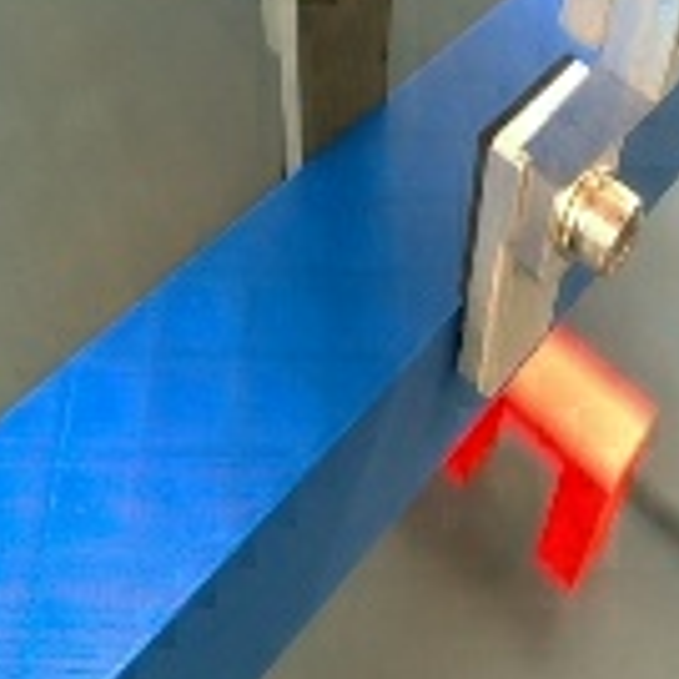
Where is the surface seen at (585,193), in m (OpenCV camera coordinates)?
(0.038, -0.017, 0.123)

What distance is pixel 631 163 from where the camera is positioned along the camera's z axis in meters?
0.184

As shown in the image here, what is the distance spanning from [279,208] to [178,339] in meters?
0.031

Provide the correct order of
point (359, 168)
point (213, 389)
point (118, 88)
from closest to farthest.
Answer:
point (213, 389) → point (359, 168) → point (118, 88)

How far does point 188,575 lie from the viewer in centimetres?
11.6

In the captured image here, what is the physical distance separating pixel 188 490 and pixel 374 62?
0.081m

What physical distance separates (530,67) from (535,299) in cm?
5.7

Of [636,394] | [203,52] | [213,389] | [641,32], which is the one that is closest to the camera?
[641,32]

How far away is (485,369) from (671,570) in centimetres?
24.8

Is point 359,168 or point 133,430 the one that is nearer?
point 133,430

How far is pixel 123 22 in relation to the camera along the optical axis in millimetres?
402

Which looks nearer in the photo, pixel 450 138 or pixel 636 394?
pixel 450 138

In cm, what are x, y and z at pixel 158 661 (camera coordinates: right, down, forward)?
(-2.6, 3.5, 11.4)

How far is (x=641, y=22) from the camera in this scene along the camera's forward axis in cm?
11.0

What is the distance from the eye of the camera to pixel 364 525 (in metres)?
0.154

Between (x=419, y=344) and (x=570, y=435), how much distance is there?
180 mm

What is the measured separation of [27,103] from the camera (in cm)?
37.4

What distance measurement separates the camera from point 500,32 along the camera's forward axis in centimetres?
19.1

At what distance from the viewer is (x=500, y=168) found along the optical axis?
12.2 cm

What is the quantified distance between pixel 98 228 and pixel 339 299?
28.0cm

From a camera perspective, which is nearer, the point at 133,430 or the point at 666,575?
the point at 133,430

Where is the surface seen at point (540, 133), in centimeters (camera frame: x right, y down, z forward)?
(3.1, -2.4, 12.3)

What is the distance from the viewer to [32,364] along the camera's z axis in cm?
37.8
